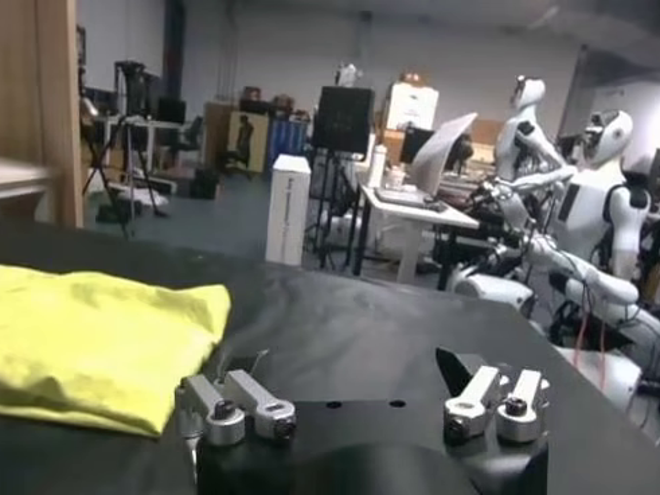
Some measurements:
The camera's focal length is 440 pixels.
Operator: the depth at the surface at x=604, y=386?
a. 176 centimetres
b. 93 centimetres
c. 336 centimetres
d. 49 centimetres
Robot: a. 176 centimetres
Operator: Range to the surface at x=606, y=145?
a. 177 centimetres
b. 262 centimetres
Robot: a. 177 centimetres
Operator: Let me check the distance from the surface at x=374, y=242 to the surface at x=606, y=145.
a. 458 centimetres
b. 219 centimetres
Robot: b. 219 centimetres
